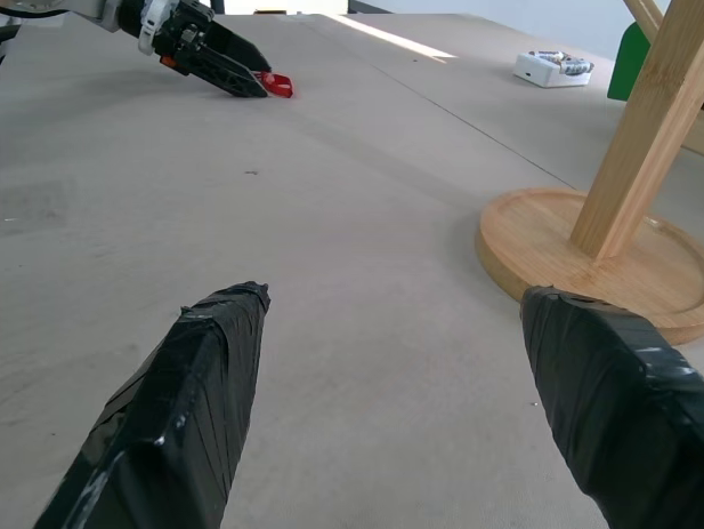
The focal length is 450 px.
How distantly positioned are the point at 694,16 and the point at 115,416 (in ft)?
0.704

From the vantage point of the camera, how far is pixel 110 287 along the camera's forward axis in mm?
205

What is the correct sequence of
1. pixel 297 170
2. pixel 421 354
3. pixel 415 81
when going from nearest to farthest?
pixel 421 354 < pixel 297 170 < pixel 415 81

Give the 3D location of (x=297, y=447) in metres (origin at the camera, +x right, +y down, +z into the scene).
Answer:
(-0.018, 0.061, 0.150)

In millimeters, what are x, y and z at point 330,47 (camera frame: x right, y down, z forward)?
(-29, -285, 588)

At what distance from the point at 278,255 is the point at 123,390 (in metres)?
0.170

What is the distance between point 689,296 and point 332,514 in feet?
0.657

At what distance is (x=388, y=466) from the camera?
14.8 cm

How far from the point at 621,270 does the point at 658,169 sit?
5.4 centimetres

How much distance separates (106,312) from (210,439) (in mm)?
152

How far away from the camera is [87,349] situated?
176mm

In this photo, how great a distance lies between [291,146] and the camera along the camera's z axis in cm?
33.9

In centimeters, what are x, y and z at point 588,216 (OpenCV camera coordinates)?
(12.2, -2.5, 23.3)

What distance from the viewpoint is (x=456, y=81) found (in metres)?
0.523

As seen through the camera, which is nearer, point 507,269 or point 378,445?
point 378,445

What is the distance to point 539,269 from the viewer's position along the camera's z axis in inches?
8.81

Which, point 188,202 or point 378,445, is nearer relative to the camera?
point 378,445

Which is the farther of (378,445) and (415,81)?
(415,81)

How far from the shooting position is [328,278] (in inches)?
8.74

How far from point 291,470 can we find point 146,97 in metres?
0.371

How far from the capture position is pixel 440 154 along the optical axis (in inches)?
13.81

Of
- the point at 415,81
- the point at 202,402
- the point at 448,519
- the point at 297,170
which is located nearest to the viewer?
the point at 202,402

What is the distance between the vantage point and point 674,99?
174 millimetres
